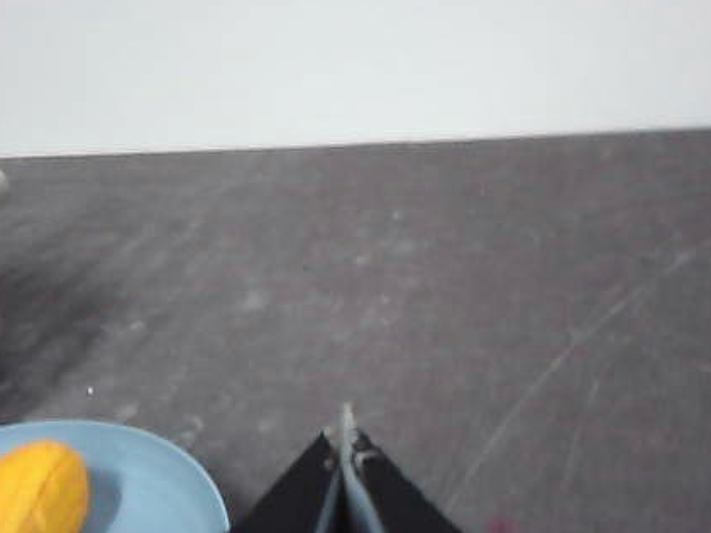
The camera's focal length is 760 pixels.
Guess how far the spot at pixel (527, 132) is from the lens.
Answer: Roughly 74.7 centimetres
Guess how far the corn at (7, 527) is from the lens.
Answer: Roughly 26.8 centimetres
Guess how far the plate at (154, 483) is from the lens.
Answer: Roughly 32.7 centimetres
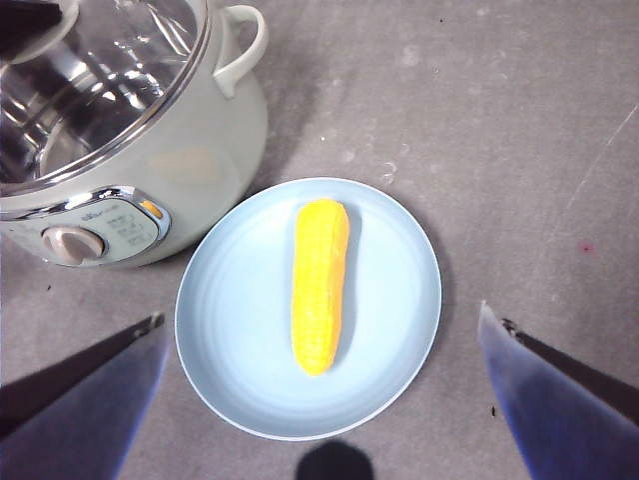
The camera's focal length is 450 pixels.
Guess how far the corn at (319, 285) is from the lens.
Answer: Roughly 31.1 centimetres
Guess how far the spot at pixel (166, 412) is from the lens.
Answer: Roughly 33.1 centimetres
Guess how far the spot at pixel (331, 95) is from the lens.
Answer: Roughly 44.9 centimetres
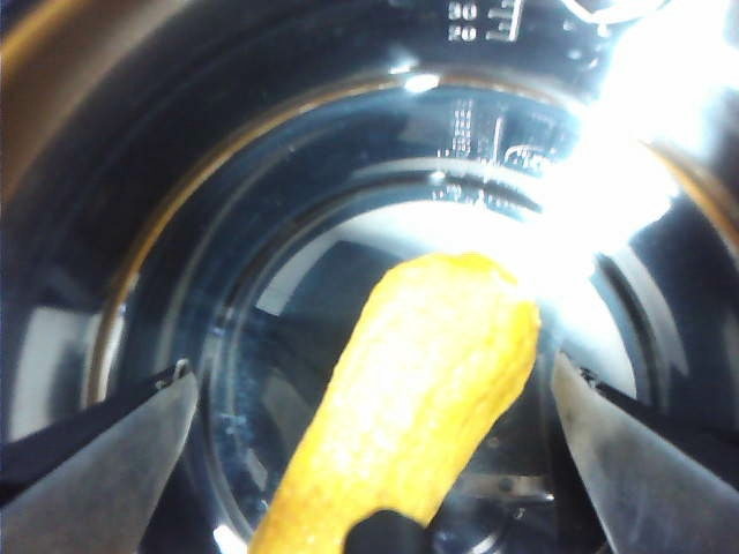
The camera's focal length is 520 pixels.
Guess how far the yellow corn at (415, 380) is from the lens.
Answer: Roughly 10.0 centimetres
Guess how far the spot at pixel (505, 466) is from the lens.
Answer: Roughly 13.1 centimetres
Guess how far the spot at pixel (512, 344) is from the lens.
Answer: Roughly 10.3 centimetres
